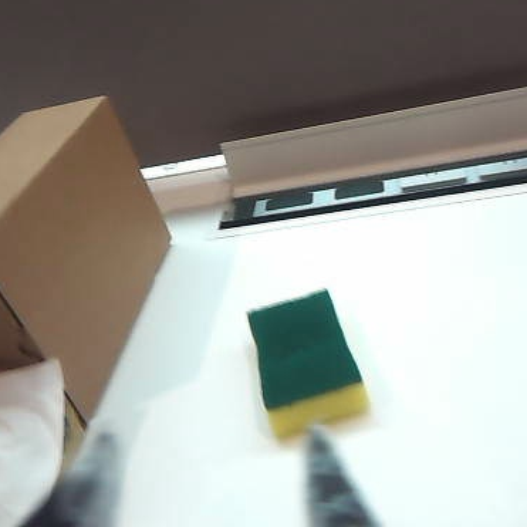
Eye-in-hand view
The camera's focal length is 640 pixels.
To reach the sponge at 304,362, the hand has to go right.
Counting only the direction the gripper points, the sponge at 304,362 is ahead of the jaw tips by 26.4 centimeters.
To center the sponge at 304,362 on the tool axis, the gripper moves 2.3 centimeters to the right and 26.7 centimeters down.
